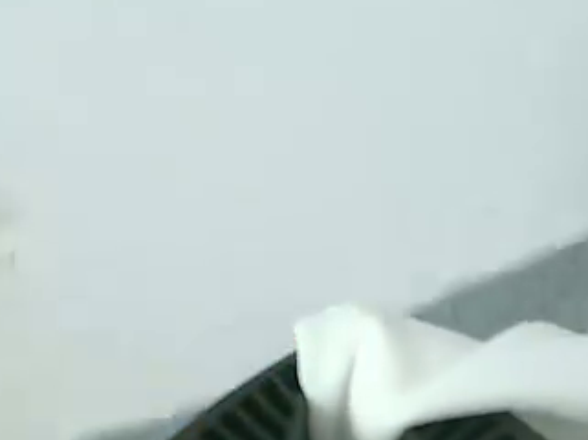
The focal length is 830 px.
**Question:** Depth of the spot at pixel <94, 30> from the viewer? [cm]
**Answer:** 48.5 cm

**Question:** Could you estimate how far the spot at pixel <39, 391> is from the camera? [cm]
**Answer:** 67.3 cm

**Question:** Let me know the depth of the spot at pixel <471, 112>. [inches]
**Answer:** 20.1 in

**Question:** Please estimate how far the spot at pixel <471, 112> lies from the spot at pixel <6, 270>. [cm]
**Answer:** 33.4 cm

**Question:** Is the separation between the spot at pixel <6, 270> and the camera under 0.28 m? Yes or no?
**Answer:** No

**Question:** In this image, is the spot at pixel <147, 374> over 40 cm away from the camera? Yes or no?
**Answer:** Yes

